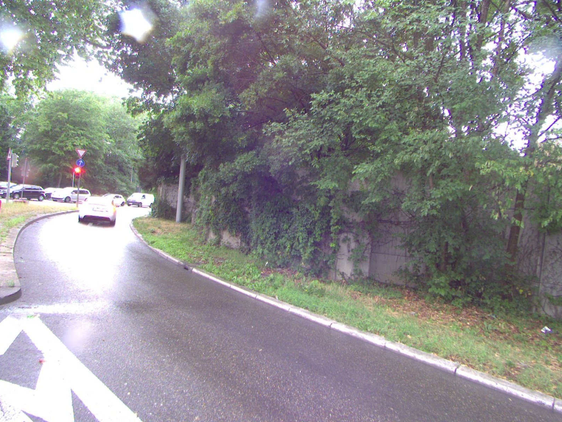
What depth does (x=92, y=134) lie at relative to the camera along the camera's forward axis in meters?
56.0

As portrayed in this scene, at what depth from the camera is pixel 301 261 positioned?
32.3ft

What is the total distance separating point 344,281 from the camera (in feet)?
30.6

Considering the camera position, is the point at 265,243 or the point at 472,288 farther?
the point at 265,243

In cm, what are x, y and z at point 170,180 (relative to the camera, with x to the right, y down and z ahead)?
(-799, -213, 2487)

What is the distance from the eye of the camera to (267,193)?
1075 cm

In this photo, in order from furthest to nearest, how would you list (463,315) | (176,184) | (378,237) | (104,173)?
1. (104,173)
2. (176,184)
3. (378,237)
4. (463,315)

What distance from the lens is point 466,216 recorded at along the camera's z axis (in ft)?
25.9

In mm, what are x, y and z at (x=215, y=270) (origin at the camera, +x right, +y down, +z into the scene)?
(-1794, 1561, 9440)

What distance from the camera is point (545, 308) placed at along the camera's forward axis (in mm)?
7392

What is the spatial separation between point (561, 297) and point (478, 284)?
5.19 feet

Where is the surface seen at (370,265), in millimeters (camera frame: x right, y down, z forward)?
(2454, 1443, 9543)

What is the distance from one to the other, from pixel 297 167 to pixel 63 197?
36.7 metres

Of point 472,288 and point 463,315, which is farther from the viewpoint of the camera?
point 472,288

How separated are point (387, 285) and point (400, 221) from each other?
6.04 ft

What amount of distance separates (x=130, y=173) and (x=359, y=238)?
72778 millimetres

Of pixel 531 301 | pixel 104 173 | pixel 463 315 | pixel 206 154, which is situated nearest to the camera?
pixel 463 315

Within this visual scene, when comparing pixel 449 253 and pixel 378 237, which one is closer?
pixel 449 253

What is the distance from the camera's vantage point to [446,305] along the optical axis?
7554 millimetres

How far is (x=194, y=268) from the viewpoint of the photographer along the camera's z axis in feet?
31.8

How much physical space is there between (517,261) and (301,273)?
5.02m

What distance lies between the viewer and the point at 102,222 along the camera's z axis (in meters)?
19.9

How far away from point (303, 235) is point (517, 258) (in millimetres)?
4913
